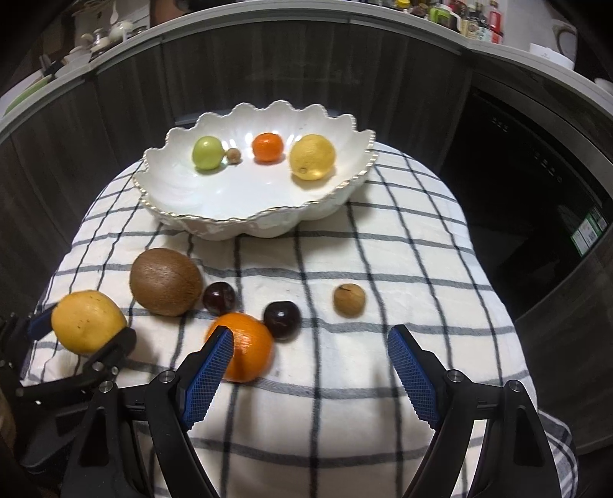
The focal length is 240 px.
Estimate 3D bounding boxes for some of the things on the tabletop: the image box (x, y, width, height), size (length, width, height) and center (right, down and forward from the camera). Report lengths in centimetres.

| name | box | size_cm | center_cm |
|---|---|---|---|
| brown kiwi | [129, 248, 74, 68] | [5.8, 4.6, 4.6] | [-11.0, 3.1, 16.5] |

